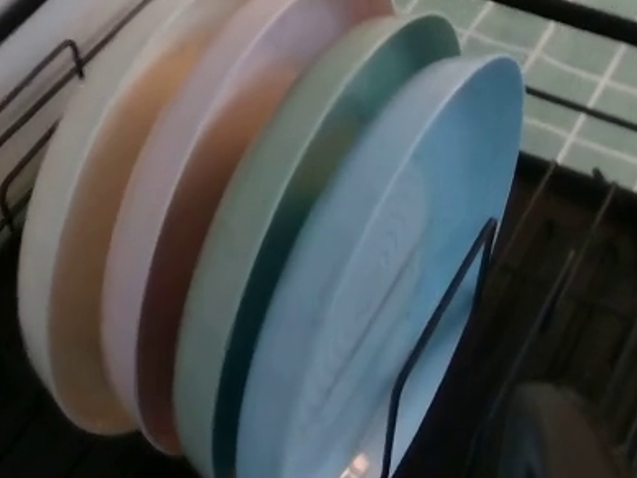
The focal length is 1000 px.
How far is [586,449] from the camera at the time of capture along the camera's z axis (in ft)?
0.322

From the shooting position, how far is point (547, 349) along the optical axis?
47.3 cm

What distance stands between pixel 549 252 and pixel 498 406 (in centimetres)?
9.8

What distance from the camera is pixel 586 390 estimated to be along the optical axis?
457 millimetres

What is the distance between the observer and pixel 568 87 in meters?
0.607

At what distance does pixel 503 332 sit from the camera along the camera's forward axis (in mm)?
478

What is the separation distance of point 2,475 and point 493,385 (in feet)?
0.723

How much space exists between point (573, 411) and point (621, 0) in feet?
2.020

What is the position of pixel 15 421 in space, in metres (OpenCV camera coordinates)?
(-0.136, 0.082, 0.447)

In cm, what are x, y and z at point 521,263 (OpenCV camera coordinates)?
(10.0, 1.2, 50.3)

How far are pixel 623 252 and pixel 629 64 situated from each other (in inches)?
6.47

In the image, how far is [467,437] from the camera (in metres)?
0.443

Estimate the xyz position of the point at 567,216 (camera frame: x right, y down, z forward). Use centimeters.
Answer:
(12.7, -1.2, 52.3)

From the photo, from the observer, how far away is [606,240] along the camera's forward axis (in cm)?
51.2

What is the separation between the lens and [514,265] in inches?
19.80

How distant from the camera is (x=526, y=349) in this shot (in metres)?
0.459

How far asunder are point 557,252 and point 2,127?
28.6 centimetres
